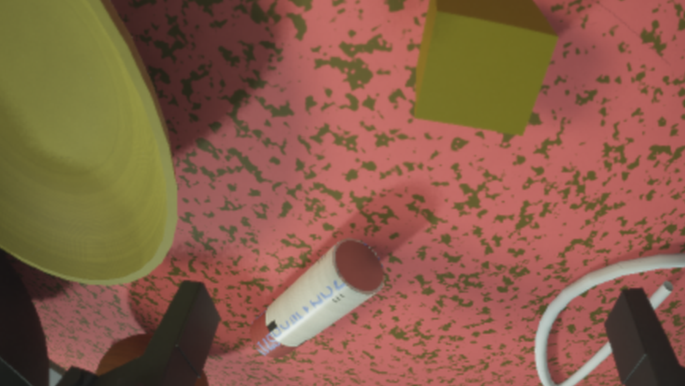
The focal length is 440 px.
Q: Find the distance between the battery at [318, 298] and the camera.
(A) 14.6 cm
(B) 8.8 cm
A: (A) 14.6 cm
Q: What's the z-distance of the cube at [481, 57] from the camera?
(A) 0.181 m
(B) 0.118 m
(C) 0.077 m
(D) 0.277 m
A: (C) 0.077 m
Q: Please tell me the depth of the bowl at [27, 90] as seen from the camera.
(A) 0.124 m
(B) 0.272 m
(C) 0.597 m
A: (A) 0.124 m
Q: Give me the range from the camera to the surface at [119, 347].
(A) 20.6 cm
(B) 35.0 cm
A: (A) 20.6 cm
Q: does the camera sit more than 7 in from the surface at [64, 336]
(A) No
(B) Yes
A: (B) Yes
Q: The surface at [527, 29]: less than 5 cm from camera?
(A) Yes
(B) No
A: (B) No
